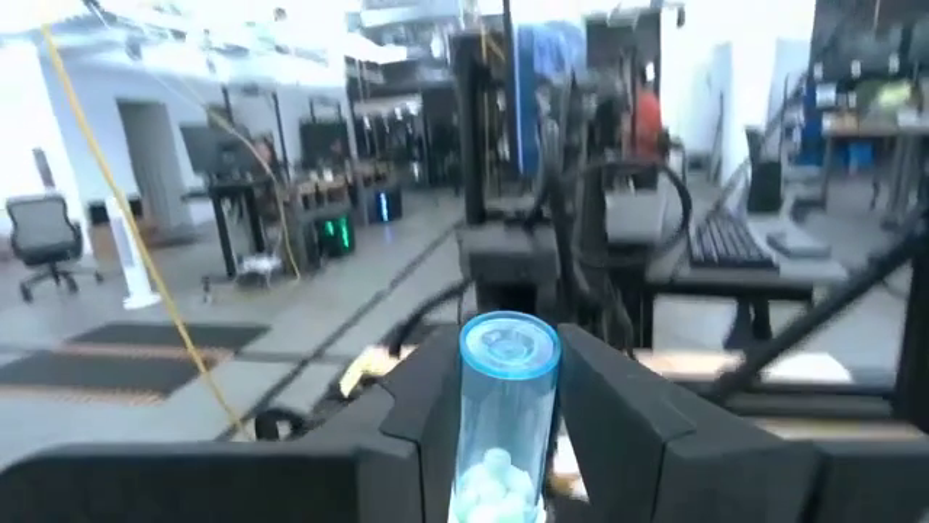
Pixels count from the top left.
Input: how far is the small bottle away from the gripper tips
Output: Approximately 13 mm
